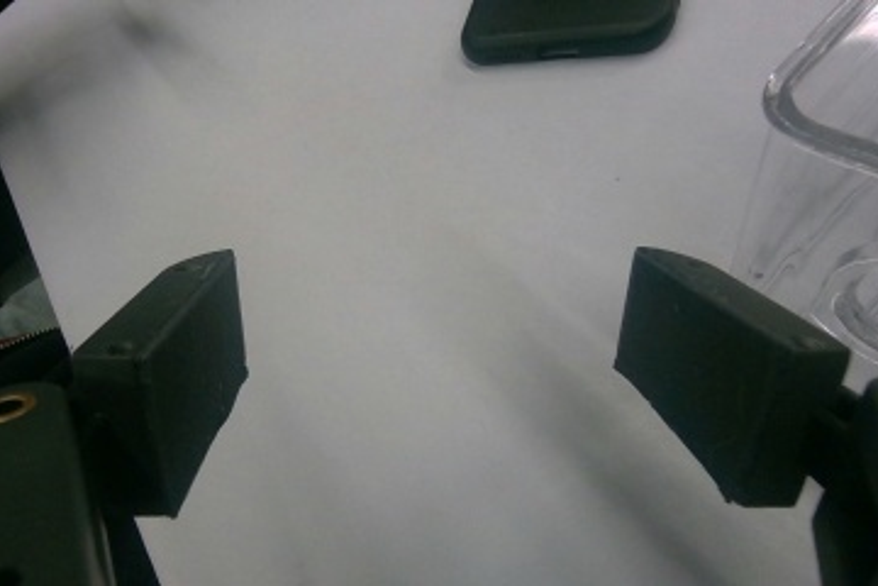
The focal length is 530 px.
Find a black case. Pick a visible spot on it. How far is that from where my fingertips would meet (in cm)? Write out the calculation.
Where the fingertips would meet: pixel (436, 323), depth ≈ 11.2 cm
Black case: pixel (567, 28), depth ≈ 19.1 cm
Forward = object depth − fingertip depth = 19.1 − 11.2 = 7.9 cm
Right of the fingertips ≈ 5.4 cm
Down from the fingertips ≈ -10.2 cm
Distance = √(forward² + right² + down²) = √(7.9² + 5.4² + (-10.2)²) = 14.0 cm
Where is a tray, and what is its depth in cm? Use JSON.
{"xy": [854, 147], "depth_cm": 7.3}
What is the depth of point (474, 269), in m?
0.169
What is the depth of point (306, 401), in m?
0.170
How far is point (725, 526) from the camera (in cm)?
11.5
